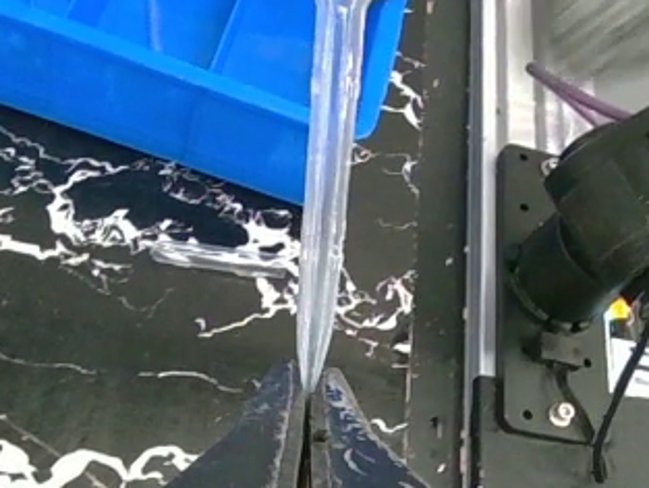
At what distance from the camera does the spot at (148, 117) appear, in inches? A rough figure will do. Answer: Maybe 18 in.
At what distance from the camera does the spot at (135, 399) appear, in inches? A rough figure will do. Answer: Maybe 16 in.
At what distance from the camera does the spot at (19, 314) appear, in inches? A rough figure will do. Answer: Maybe 16 in.
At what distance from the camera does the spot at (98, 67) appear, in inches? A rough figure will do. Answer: Maybe 16 in.
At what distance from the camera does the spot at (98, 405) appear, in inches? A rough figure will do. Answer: Maybe 16 in.
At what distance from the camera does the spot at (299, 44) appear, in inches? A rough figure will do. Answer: Maybe 22 in.
